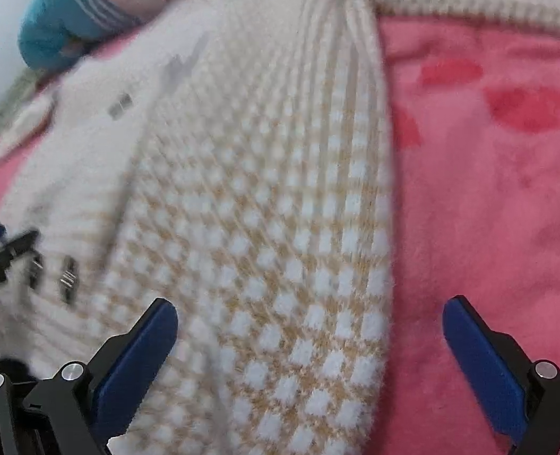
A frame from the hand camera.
Q: Could you figure out which of the surface at (74,300) and the surface at (342,324) is farther away?
A: surface at (74,300)
Q: I want to know how far the surface at (197,446) is from the camera. Give it in centimeters. Number only.
A: 10.6
Q: Determine whether the surface at (523,59) is positioned farther from the camera than the surface at (488,335). Reply YES or NO.
A: YES
